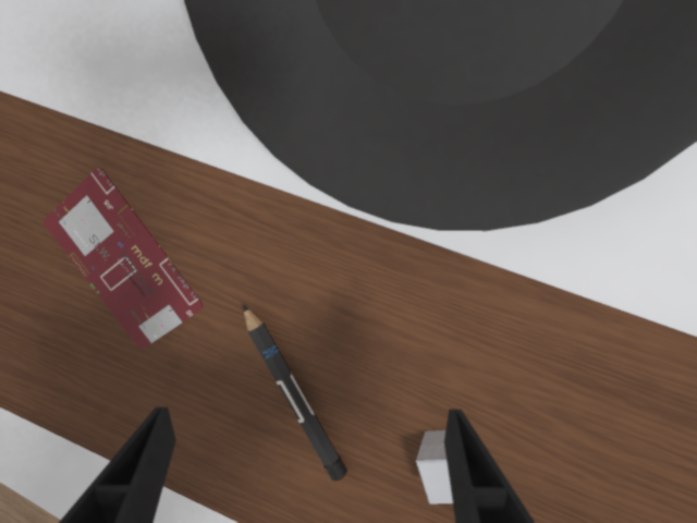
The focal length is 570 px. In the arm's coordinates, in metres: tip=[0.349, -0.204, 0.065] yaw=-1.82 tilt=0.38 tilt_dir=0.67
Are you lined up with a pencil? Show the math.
Pencil: at (294, 396)
Going straight down, the gripper lands at: (406, 268)
Error right in the picture ≈ -0.051 m
Error up in the picture ≈ -0.071 m
Picture right, in the arm's axes = (cos(yaw), sin(yaw)) = (cos(-1.82), sin(-1.82)) = (-0.247, -0.969)
Picture up, in the arm's axes = (-sin(yaw), cos(yaw)) = (0.969, -0.247)
Move = error right · picture right + error up · picture up = -0.051 · (-0.247, -0.969) + (-0.071) · (0.969, -0.247) = (-0.056, 0.067) m
Target = tip + move = (0.349, -0.204) + (-0.056, 0.067) = (0.293, -0.137) m
Distance to move = √((-0.056)² + 0.067²) = 0.087 m
Lined up (within 0.02 m)? 0.087 ≥ 0.02, so no
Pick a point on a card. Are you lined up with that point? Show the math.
Card: at (121, 259)
Going straight down, the gripper lands at: (406, 268)
Error right in the picture ≈ -0.149 m
Error up in the picture ≈ -0.014 m
Picture right, in the arm's axes = (cos(yaw), sin(yaw)) = (cos(-1.82), sin(-1.82)) = (-0.247, -0.969)
Picture up, in the arm's axes = (-sin(yaw), cos(yaw)) = (0.969, -0.247)
Move = error right · picture right + error up · picture up = -0.149 · (-0.247, -0.969) + (-0.014) · (0.969, -0.247) = (0.023, 0.148) m
Target = tip + move = (0.349, -0.204) + (0.023, 0.148) = (0.372, -0.056) m
Distance to move = √(0.023² + 0.148²) = 0.150 m
Lined up (within 0.02 m)? 0.150 ≥ 0.02, so no
